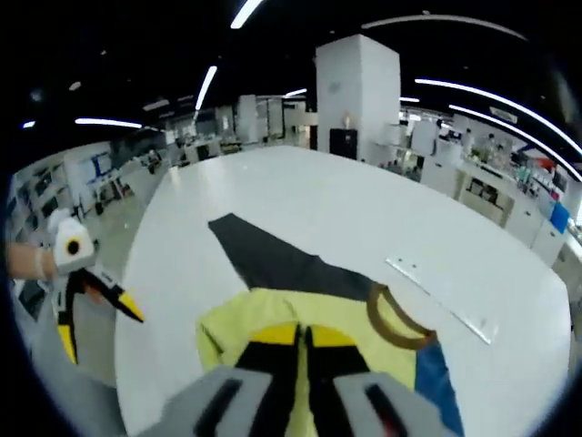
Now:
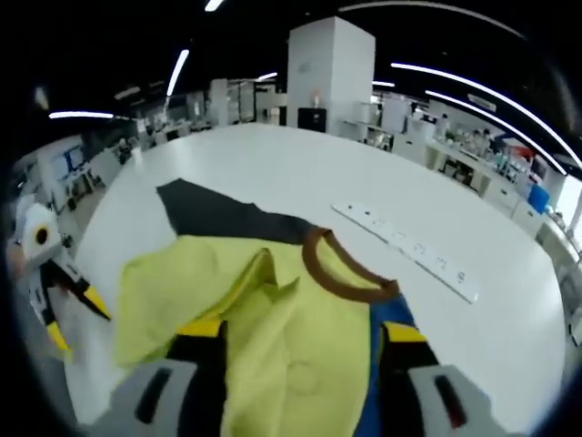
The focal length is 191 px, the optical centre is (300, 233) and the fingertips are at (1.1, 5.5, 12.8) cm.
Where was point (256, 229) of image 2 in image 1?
[325, 284]
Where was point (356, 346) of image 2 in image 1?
[405, 383]
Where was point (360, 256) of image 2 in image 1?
[409, 309]
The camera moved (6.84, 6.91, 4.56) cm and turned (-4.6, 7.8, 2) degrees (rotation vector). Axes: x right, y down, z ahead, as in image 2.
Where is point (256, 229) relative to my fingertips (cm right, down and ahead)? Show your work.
Same point in image 1: (325, 284)
Lens distortion: small
Without the rotation = (325, 284) rotated by (4.6, -7.8, -2) degrees = (300, 267)
Parallax in x = 300 - 256 = 44 px
Pixels from centre = 300 - 300 = 0 px
Depth = (focal length * move right - pixels from centre * move ahead) / parallax = (191 * 6.84 - 0 * 4.56) / 44 = (1306.44 - 0) / 44 = 1306.44 / 44 = 29.7 cm
Right of the camera = (x - centre x) * depth / focal length = (256 - 300) * 29.7 / 191 = -6.8 cm
Down from the camera = (y - centre y) * depth / focal length = (229 - 233) * 29.7 / 191 = -0.6 cm
Offset = (right, down, depth) - fingertips = (-6.8, -0.6, 29.7) - (1.1, 5.5, 12.8) = (-7.9, -6.1, 16.9) cm
Is that point where the fingertips would close? no
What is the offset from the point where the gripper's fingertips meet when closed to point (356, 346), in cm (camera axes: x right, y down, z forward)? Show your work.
Same point in image 1: (405, 383)
Lens distortion: too large to triangulate
Estimated depth: about 15.4 cm
Right of the camera: about 5.4 cm
Down from the camera: about 10.8 cm
Offset = (right, down, depth) - fingertips = (5.4, 10.8, 15.4) - (1.1, 5.5, 12.8) = (4.3, 5.3, 2.6) cm
Is that point where the fingertips would close? no
